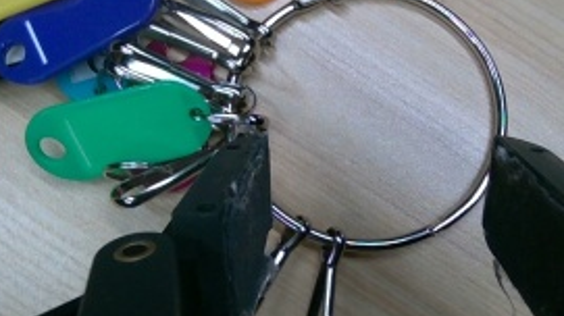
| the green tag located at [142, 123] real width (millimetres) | 18 |
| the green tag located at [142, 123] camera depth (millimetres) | 116 |
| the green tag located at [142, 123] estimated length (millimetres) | 48 |
